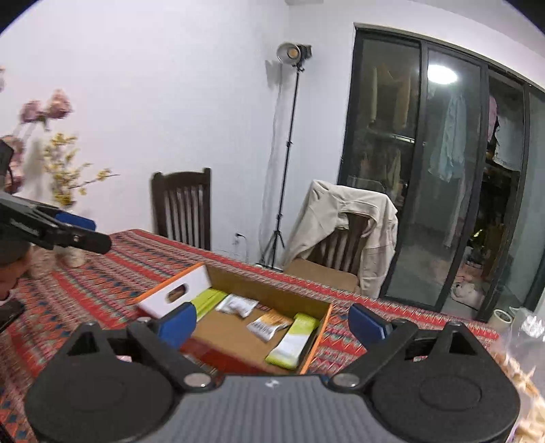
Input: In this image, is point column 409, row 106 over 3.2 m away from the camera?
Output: nope
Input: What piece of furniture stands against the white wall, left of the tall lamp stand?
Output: A dark wooden chair
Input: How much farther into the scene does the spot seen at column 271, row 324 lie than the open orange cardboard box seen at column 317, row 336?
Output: 0.1 m
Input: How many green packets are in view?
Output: Two
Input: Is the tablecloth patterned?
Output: Yes, it is
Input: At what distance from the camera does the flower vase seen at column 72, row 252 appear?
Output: 0.6 m
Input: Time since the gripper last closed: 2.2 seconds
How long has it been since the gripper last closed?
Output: It has been 2.2 seconds since the gripper last closed.
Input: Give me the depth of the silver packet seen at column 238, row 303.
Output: 0.6 m
